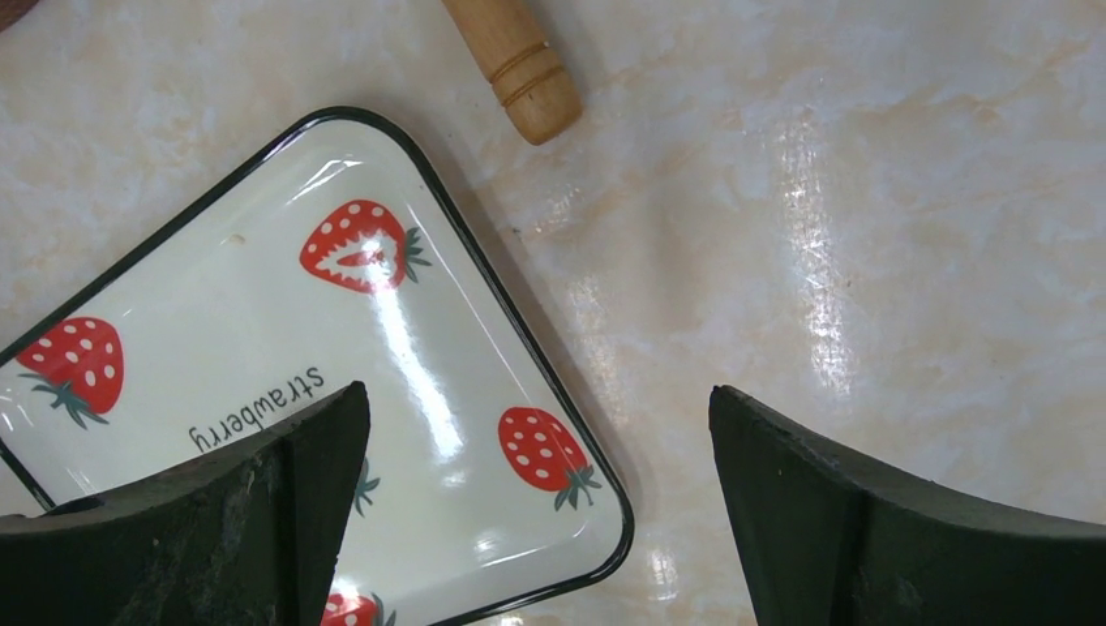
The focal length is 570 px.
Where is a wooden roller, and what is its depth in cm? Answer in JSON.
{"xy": [519, 64], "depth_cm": 21.4}
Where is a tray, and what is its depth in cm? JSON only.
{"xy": [312, 286], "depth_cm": 28.9}
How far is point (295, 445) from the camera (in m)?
0.10
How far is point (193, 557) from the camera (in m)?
0.07
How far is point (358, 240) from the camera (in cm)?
27.6
